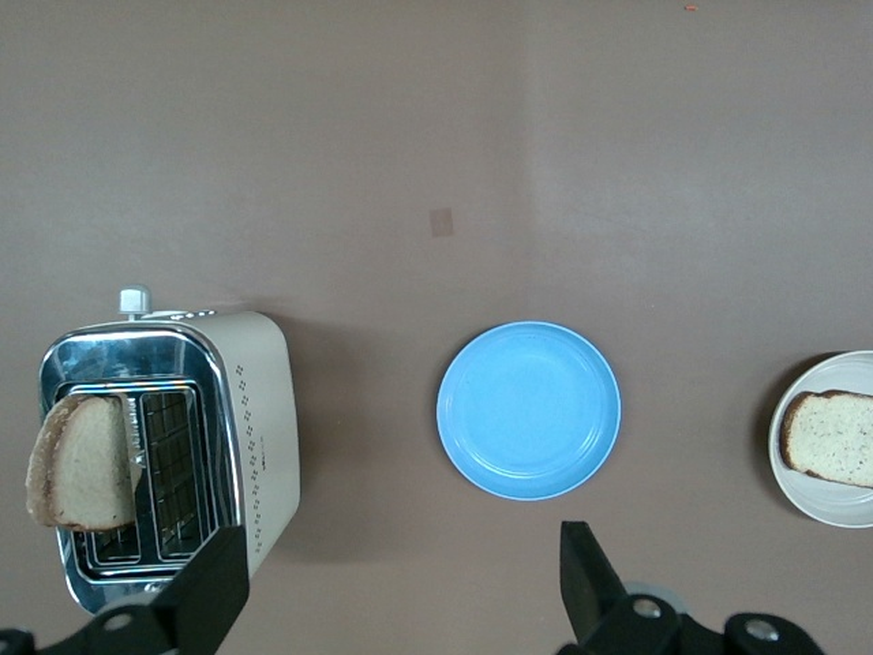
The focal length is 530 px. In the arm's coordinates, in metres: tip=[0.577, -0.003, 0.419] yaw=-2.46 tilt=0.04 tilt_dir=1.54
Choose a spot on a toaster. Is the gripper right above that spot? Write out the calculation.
Toaster: at (201, 385)
Where the gripper would land: (442, 343)
Offset right in the picture ≈ -0.184 m
Offset up in the picture ≈ -0.005 m
Picture right, in the arm's axes = (cos(yaw), sin(yaw)) = (cos(-2.46), sin(-2.46)) = (-0.777, -0.630)
Picture up, in the arm's axes = (-sin(yaw), cos(yaw)) = (0.630, -0.777)
Move = offset right * picture right + offset up * picture up = -0.184 * (-0.777, -0.630) + (-0.005) * (0.630, -0.777) = (0.140, 0.120) m
Goal = tip + move = (0.577, -0.003) + (0.140, 0.120) = (0.717, 0.117) m
Length of the move = sqrt(0.140^2 + 0.120^2) = 0.184 m
Lined up (within 0.02 m)? 0.184 >= 0.02, so no
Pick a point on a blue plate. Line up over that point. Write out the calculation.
Blue plate: at (528, 403)
Where the gripper would land: (442, 343)
Offset right in the picture ≈ 0.094 m
Offset up in the picture ≈ -0.067 m
Picture right, in the arm's axes = (cos(yaw), sin(yaw)) = (cos(-2.46), sin(-2.46)) = (-0.777, -0.630)
Picture up, in the arm's axes = (-sin(yaw), cos(yaw)) = (0.630, -0.777)
Move = offset right * picture right + offset up * picture up = 0.094 * (-0.777, -0.630) + (-0.067) * (0.630, -0.777) = (-0.115, -0.007) m
Goal = tip + move = (0.577, -0.003) + (-0.115, -0.007) = (0.462, -0.010) m
Length of the move = sqrt((-0.115)^2 + (-0.007)^2) = 0.115 m
Already lined up (within 0.02 m)? 0.115 >= 0.02, so no
